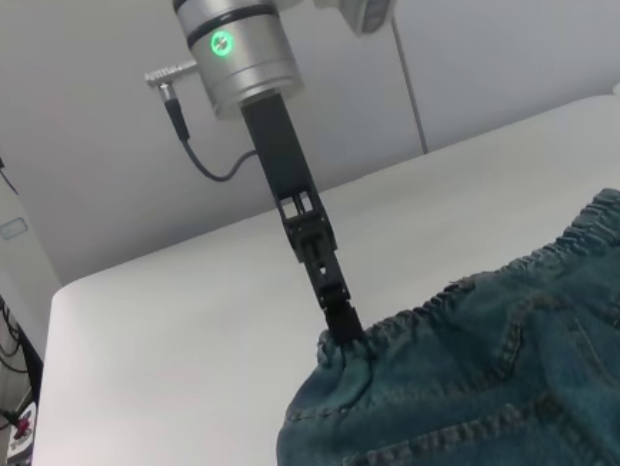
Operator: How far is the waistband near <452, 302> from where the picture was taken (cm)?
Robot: 52.3 cm, roughly.
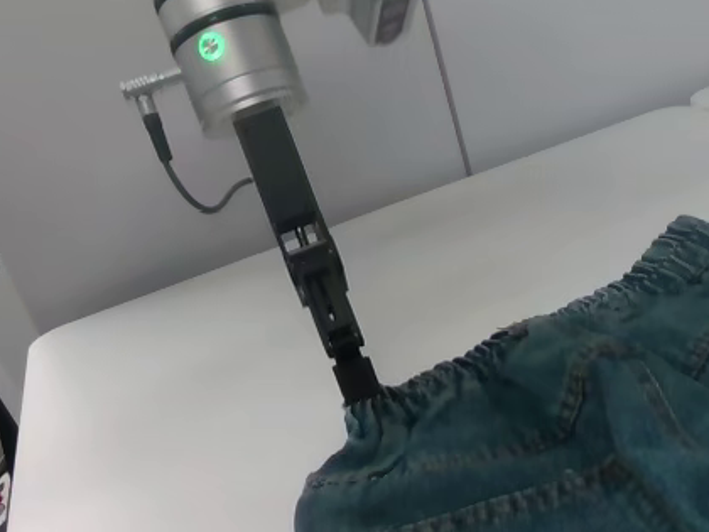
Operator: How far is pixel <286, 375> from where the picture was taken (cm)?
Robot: 62.5 cm, roughly.
